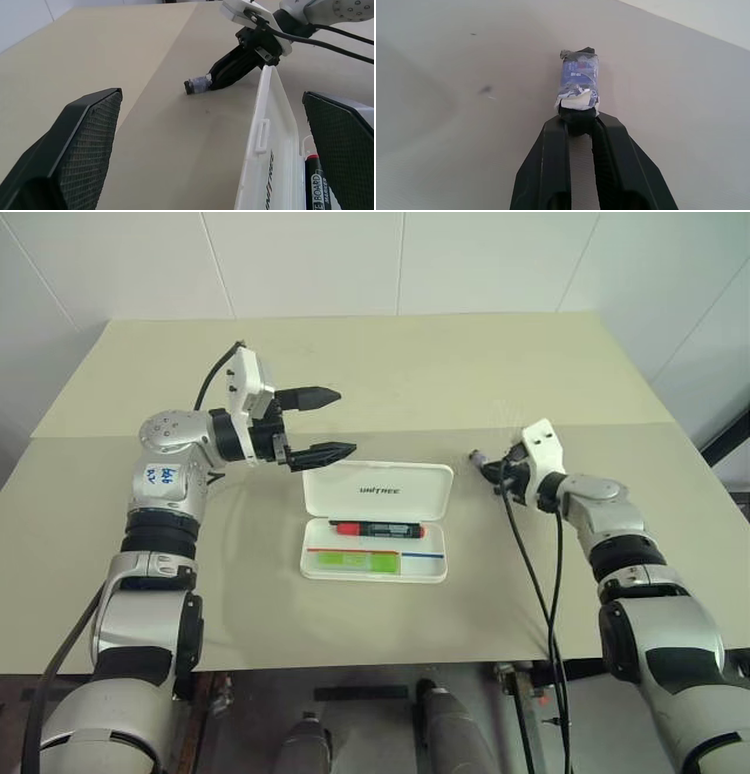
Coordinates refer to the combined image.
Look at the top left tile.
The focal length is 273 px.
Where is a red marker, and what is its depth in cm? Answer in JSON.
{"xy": [316, 190], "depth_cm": 21.1}
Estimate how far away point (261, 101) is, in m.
0.183
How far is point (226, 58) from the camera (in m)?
0.369
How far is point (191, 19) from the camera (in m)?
0.606
